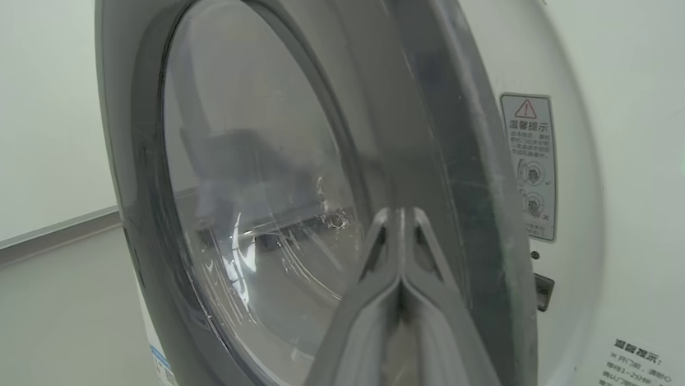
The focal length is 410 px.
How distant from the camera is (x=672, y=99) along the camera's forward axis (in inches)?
5.34

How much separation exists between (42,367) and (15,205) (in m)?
0.366

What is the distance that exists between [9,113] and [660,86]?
1.021m

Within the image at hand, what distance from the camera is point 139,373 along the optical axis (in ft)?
2.323

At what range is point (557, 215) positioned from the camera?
0.614ft

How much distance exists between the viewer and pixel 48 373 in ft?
2.285

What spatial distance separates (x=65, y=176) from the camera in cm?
94.8

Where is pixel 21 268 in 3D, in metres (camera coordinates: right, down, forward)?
(-0.696, 0.164, 0.930)

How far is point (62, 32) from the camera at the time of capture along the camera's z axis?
2.713 ft

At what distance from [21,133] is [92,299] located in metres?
0.358

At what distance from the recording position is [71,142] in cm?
93.0

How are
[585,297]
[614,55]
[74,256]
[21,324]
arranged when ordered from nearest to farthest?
1. [614,55]
2. [585,297]
3. [21,324]
4. [74,256]

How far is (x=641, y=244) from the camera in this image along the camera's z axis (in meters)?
0.155

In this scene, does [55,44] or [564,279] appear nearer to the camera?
[564,279]

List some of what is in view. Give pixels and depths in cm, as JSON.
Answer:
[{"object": "grey warning sticker", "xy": [529, 165], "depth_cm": 18.1}, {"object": "big white washing machine", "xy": [664, 94], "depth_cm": 13.7}]

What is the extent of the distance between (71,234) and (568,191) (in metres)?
1.162

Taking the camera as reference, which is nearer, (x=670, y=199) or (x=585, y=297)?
(x=670, y=199)

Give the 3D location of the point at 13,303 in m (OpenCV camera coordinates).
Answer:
(-0.641, 0.215, 0.835)
